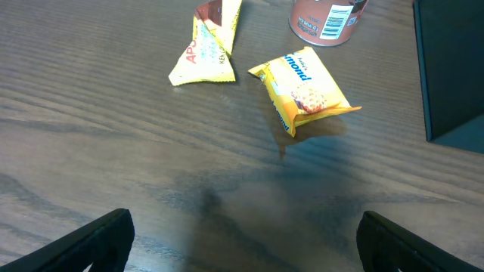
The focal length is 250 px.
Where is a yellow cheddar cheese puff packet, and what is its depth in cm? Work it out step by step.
Pixel: (217, 12)
Endpoints: (193, 20), (235, 28)
Apparent size = √((235 − 193)² + (28 − 20)²) = 43 px
Actual size ≈ 4.0 cm
Depth = focal length × actual size ÷ apparent size = 250 × 4.0 ÷ 43 = 23.3 cm
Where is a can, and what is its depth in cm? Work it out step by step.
Pixel: (323, 19)
Endpoints: (290, 23), (356, 23)
Apparent size = 356 − 290 = 66 px
Actual size ≈ 6.2 cm
Depth = focal length × actual size ÷ apparent size = 250 × 6.2 ÷ 66 = 23.5 cm
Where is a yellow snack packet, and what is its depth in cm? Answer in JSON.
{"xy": [308, 99], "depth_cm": 18.6}
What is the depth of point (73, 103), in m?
0.205
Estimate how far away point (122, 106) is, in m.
0.205
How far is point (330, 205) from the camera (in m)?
0.177
